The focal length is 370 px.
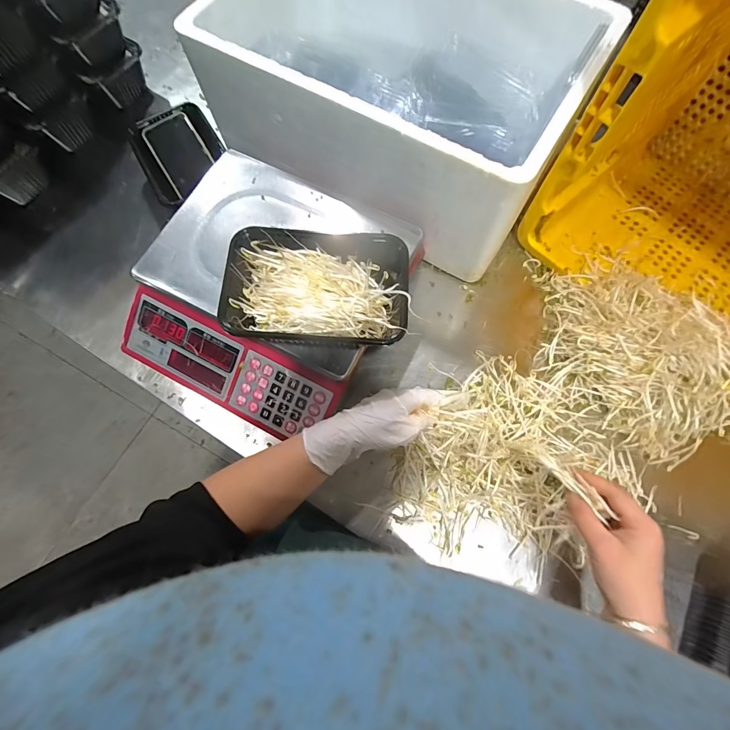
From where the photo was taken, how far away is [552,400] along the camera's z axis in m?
0.49

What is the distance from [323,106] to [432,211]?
174mm

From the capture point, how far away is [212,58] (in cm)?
44.5

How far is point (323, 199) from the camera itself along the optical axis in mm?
477

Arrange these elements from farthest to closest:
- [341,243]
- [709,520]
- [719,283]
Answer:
[719,283] → [709,520] → [341,243]

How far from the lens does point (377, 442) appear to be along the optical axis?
1.189 ft

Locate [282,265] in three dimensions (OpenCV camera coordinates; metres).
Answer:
(-0.085, -0.104, 0.384)

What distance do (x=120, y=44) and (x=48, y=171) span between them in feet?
0.78

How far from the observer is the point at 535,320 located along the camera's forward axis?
1.738 ft

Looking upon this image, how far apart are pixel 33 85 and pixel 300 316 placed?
0.58m

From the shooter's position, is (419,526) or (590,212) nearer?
(419,526)

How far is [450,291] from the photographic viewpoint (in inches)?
21.83

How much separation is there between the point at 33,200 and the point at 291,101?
0.49 m

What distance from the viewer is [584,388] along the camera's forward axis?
487mm

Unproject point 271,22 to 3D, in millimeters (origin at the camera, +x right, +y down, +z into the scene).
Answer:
(-134, -491, 530)

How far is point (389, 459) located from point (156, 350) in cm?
33.5

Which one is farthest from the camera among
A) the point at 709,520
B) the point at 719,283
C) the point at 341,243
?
the point at 719,283

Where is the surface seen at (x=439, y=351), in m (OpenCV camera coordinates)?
(0.106, -0.019, 0.525)

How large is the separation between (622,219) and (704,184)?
16.2cm

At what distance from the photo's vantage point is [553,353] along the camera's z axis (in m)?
0.51

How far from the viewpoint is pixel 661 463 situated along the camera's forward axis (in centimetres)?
46.4

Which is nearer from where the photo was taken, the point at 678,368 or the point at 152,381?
the point at 678,368
